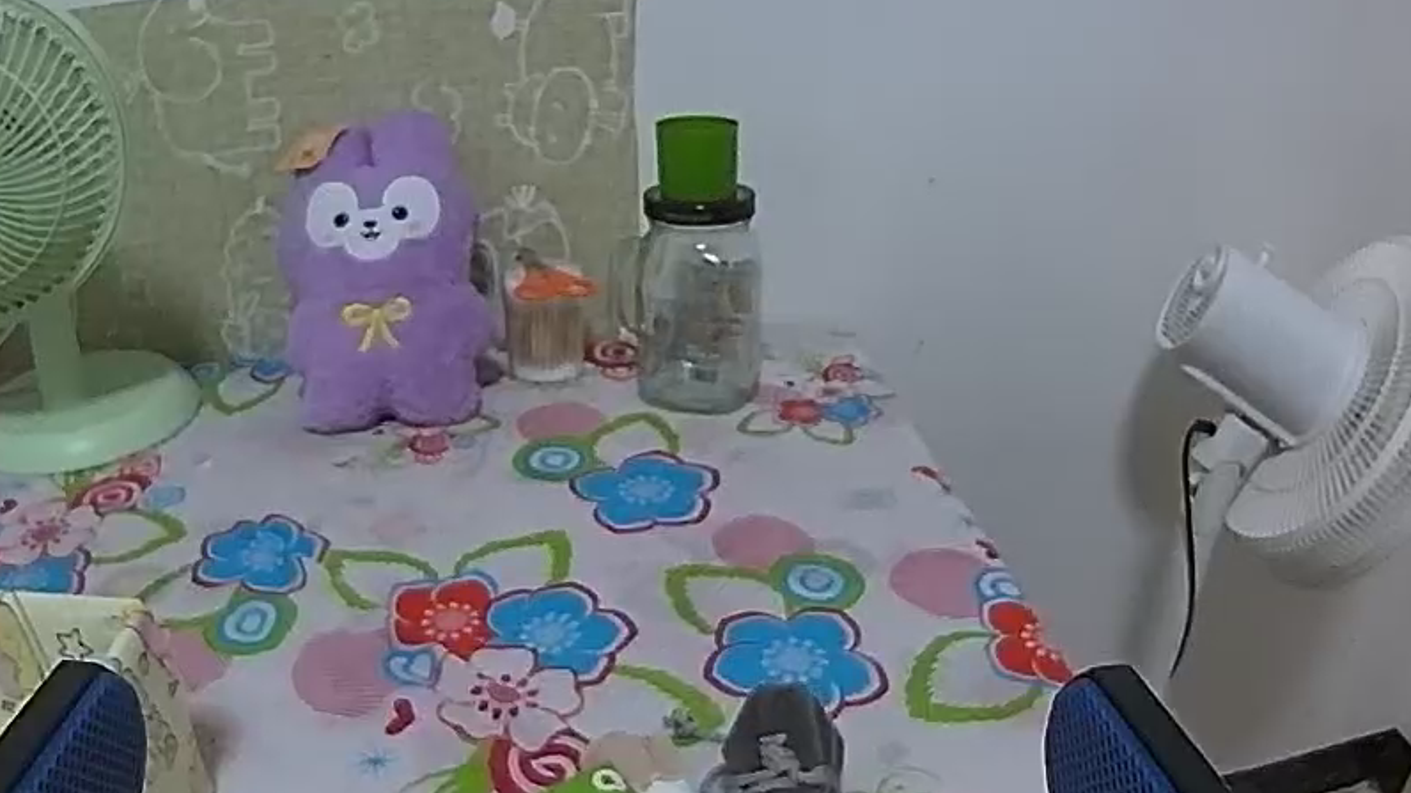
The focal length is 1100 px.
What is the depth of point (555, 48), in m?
0.770
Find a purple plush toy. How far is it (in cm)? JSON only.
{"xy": [389, 327], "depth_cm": 69.7}
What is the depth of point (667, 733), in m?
0.438
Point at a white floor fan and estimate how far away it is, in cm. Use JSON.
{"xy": [1355, 384], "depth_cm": 67.5}
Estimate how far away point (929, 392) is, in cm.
88.7
